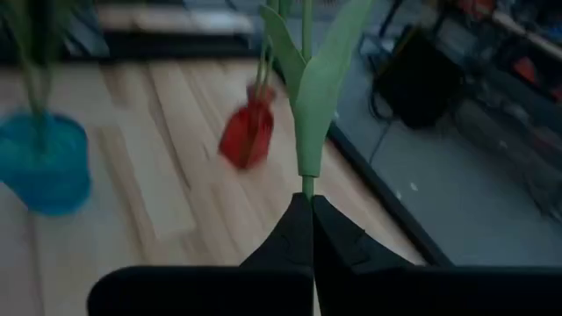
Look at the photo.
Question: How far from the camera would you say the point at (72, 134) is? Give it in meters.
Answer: 0.243 m.

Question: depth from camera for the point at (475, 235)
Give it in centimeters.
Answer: 161.1 cm.

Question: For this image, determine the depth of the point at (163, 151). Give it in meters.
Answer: 0.343 m.

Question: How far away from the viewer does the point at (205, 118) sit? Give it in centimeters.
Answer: 40.2 cm.

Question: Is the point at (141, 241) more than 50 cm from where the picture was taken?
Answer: No.

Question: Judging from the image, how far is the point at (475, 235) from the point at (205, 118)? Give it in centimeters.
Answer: 177.8 cm.

